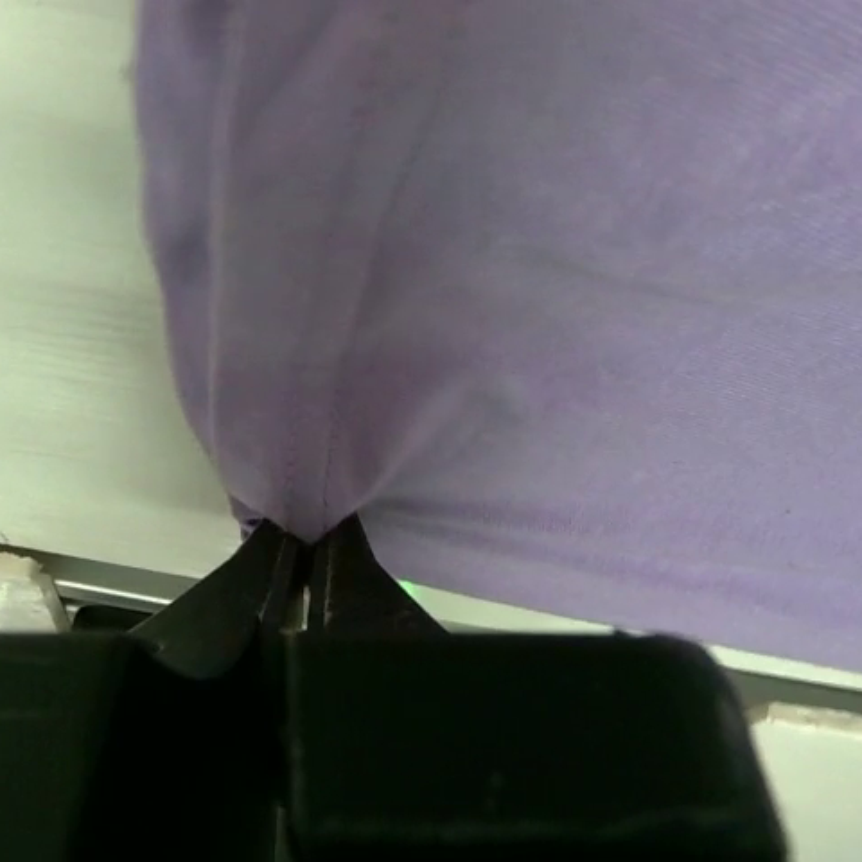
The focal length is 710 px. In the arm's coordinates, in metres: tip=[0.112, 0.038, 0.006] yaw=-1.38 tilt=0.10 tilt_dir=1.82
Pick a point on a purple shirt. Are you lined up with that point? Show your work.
Purple shirt: at (543, 286)
Spot straight below the gripper: (315, 514)
Offset right in the picture ≈ 0.034 m
Offset up in the picture ≈ 0.065 m
Picture right, in the arm's axes = (cos(yaw), sin(yaw)) = (cos(-1.38), sin(-1.38)) = (0.190, -0.982)
Picture up, in the arm's axes = (-sin(yaw), cos(yaw)) = (0.982, 0.190)
Move = offset right × picture right + offset up × picture up = 0.034 × (0.190, -0.982) + 0.065 × (0.982, 0.190) = (0.070, -0.021) m
Goal = tip + move = (0.112, 0.038) + (0.070, -0.021) = (0.182, 0.017) m
Length of the move = √(0.070² + (-0.021)²) = 0.073 m
Lined up (within 0.02 m)? 0.073 ≥ 0.02, so no
